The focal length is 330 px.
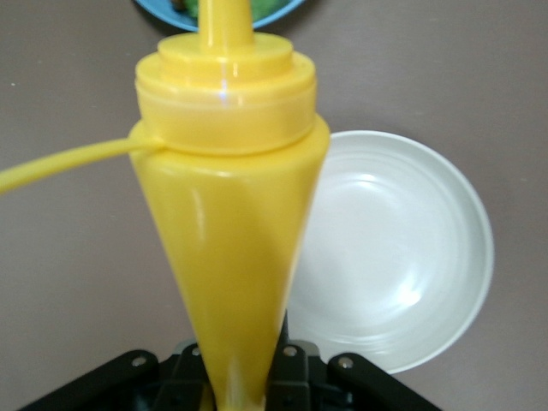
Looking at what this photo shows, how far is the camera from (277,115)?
0.267ft

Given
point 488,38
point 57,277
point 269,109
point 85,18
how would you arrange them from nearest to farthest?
point 269,109, point 488,38, point 85,18, point 57,277

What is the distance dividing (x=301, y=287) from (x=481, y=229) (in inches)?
5.78

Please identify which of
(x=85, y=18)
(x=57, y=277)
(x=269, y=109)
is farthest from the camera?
(x=57, y=277)

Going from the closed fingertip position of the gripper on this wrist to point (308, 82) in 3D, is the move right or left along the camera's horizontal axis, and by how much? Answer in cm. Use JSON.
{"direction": "right", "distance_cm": 2.0}

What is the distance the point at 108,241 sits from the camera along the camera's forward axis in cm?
31.5

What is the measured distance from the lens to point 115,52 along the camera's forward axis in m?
0.298

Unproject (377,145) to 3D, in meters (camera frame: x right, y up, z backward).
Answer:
(0.077, 0.047, -0.254)

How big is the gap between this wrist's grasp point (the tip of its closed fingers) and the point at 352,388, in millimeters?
73

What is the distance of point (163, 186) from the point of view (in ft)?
0.268

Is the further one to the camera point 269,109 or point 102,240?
point 102,240

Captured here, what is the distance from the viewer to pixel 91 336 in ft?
1.073

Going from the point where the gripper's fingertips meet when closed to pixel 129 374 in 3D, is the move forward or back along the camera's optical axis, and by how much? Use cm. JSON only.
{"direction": "back", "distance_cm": 6.1}

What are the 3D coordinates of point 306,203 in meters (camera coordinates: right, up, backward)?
(0.010, 0.001, -0.107)

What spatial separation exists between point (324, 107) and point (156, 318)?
249 mm

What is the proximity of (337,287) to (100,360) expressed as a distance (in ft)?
0.812

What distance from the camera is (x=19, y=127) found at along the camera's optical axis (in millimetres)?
317

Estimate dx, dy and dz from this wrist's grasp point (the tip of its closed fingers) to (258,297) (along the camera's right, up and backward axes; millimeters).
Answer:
(6, 34, 69)

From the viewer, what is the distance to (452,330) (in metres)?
0.255

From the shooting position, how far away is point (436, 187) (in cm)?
25.5

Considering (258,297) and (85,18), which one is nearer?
(258,297)

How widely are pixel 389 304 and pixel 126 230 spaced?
247 mm

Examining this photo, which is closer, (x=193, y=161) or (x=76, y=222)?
(x=193, y=161)

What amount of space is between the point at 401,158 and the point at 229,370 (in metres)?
0.208

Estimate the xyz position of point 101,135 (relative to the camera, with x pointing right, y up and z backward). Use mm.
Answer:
(-163, 66, -307)

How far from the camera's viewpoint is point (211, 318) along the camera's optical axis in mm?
96

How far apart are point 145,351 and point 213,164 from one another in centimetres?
7.7
